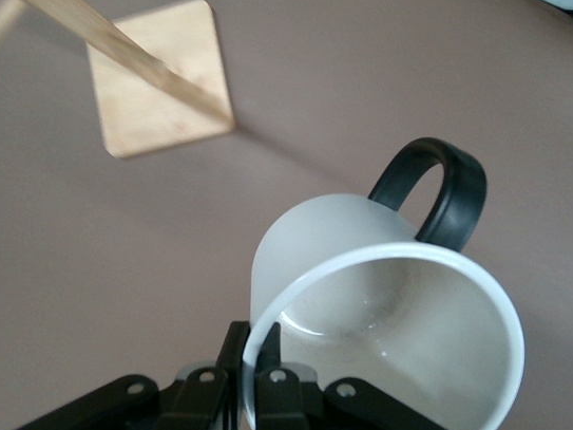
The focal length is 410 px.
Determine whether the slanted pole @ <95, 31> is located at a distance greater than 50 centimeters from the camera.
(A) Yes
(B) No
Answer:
B
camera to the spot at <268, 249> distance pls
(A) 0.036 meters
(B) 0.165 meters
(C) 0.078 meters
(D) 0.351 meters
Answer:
B
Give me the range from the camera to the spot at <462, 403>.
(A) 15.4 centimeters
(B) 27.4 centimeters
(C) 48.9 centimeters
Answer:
A
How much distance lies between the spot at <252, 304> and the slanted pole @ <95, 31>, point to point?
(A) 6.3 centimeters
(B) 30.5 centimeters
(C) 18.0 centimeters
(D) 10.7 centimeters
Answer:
B
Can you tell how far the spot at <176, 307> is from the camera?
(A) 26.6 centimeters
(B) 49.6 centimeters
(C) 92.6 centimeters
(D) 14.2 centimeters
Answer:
B
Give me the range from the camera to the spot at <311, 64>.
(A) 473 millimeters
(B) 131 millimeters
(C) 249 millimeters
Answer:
A
